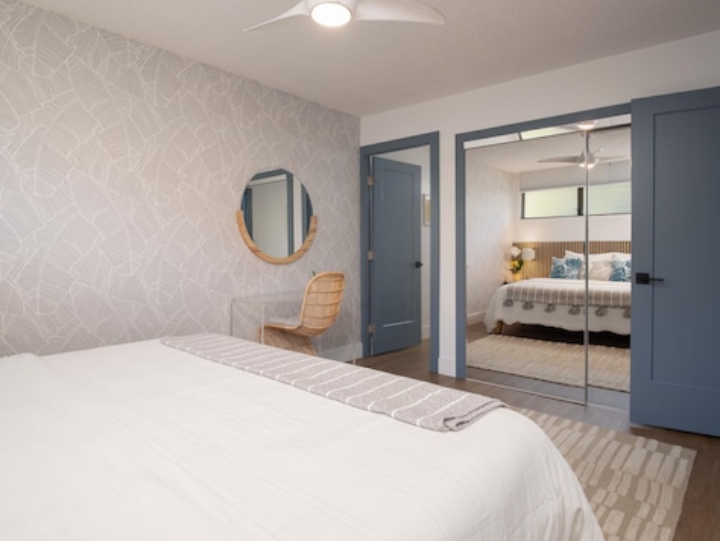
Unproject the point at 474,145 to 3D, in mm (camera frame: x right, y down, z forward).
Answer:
(1014, -1110, 3788)

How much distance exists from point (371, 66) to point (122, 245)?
85.8 inches

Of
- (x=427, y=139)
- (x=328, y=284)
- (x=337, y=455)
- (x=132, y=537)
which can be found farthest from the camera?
(x=427, y=139)

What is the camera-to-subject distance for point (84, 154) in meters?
2.68

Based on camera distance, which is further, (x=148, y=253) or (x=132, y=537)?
(x=148, y=253)

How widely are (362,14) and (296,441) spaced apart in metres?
1.72

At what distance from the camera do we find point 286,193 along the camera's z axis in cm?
387

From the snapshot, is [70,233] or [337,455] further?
[70,233]

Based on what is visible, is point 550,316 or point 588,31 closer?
point 588,31

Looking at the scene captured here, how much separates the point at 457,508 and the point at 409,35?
2.71 meters

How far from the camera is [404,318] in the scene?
16.4 feet

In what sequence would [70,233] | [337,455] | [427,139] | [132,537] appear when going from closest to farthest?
1. [132,537]
2. [337,455]
3. [70,233]
4. [427,139]

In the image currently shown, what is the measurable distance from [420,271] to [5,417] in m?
4.27

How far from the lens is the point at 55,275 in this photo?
8.49 feet

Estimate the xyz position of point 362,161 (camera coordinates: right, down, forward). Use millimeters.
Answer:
(26, -1159, 4579)

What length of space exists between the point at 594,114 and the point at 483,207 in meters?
1.20

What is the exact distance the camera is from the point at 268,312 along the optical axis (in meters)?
3.77

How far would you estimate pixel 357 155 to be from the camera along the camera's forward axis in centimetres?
457

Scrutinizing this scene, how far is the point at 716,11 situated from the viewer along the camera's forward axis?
2441 millimetres

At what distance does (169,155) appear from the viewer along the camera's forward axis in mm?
3080

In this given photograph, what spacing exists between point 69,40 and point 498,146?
3236mm

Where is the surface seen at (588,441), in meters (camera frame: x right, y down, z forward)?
(1.38, 1.03, 2.66)

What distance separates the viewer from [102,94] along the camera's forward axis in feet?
9.01
